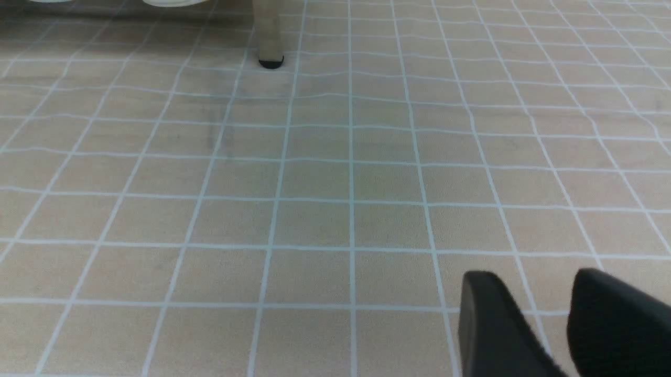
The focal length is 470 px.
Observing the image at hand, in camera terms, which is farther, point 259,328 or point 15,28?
point 15,28

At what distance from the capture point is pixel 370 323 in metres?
0.240

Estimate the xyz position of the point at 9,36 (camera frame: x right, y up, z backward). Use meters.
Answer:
(-0.320, 0.152, -0.465)

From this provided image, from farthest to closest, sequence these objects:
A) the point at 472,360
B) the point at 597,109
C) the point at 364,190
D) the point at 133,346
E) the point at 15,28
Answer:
the point at 15,28
the point at 597,109
the point at 364,190
the point at 133,346
the point at 472,360

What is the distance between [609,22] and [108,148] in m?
0.525

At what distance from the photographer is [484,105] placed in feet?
1.263

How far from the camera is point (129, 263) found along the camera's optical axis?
0.864 ft

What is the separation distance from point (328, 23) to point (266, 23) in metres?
0.133

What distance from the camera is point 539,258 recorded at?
0.895 ft

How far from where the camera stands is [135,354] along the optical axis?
0.224 meters

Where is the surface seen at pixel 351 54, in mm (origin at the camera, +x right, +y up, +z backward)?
(15, 131, -450)

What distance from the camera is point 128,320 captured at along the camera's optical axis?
0.777 feet

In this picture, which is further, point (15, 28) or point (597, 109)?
point (15, 28)

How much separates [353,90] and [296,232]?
165mm

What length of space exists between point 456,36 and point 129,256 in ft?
1.236

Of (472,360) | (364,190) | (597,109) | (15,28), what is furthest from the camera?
(15,28)

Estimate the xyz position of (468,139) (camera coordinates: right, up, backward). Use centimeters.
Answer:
(9.8, 3.9, -35.2)

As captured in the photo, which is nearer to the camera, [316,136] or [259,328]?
[259,328]

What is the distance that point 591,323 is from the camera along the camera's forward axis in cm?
11.1

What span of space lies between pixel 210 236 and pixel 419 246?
0.400ft

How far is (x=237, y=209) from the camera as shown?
11.61 inches

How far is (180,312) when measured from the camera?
24.1cm

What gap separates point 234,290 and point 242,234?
39 mm
